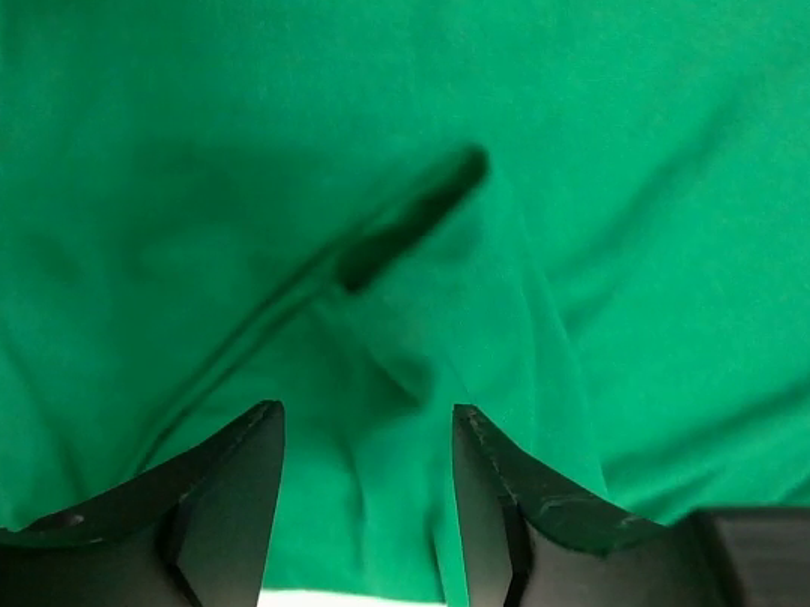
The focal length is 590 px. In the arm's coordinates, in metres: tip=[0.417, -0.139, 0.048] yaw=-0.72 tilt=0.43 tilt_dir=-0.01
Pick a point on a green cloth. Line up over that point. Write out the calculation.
Green cloth: at (649, 292)
Where the gripper would land: (334, 348)
Offset right in the image ~ 0.110 m
Offset up in the image ~ -0.001 m
Image right, in the arm's axes = (cos(yaw), sin(yaw)) = (cos(-0.72), sin(-0.72)) = (0.752, -0.659)
Image up, in the arm's axes = (-sin(yaw), cos(yaw)) = (0.659, 0.752)
Move = offset right * image right + offset up * image up = 0.110 * (0.752, -0.659) + (-0.001) * (0.659, 0.752) = (0.082, -0.073) m
Goal = tip + move = (0.417, -0.139) + (0.082, -0.073) = (0.499, -0.212) m
Distance to move = sqrt(0.082**2 + (-0.073)**2) = 0.110 m
Lined up before moving (within 0.02 m)? 0.110 >= 0.02, so no
